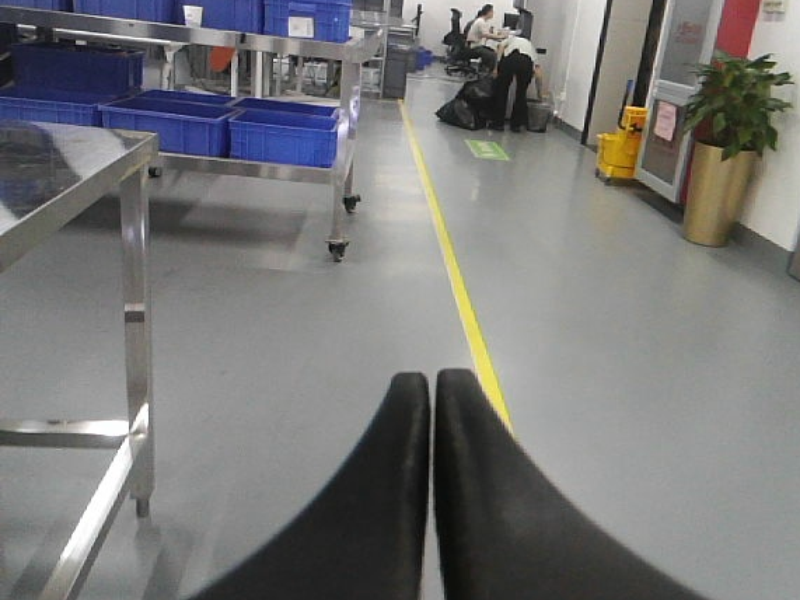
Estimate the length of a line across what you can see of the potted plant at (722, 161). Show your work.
Actual size ≈ 95.5 cm
Edges: (700, 242), (751, 60)
Size in the image = sqrt((751 - 700)^2 + (242 - 60)^2) = 189 px
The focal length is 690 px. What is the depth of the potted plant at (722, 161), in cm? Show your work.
Distance = focal length * actual size / size in the image = 690 * 95.5 / 189 = 348.7 cm
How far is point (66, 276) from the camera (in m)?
2.436
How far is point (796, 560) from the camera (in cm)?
151.8
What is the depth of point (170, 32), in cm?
253.7
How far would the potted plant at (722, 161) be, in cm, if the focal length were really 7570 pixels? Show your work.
Distance = focal length * actual size / size in the image = 7570 * 95.5 / 189 = 3825.1 cm
